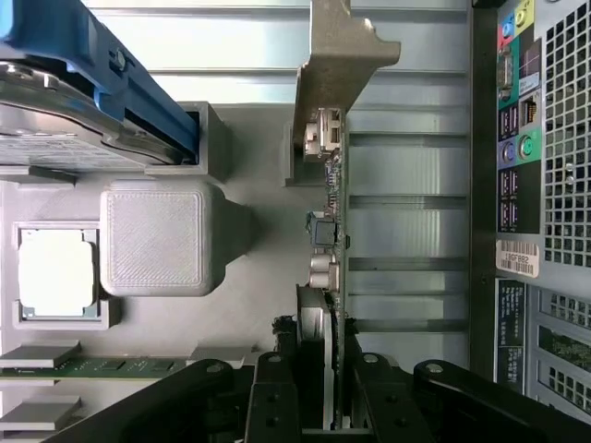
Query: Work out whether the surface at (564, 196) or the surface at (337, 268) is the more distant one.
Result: the surface at (564, 196)
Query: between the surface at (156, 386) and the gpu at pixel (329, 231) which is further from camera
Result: the gpu at pixel (329, 231)
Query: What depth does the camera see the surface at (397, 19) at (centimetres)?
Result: 23.0 centimeters
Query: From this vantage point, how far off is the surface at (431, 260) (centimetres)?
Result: 23.2 centimeters
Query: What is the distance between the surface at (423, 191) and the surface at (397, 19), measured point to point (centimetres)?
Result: 11.1 centimeters
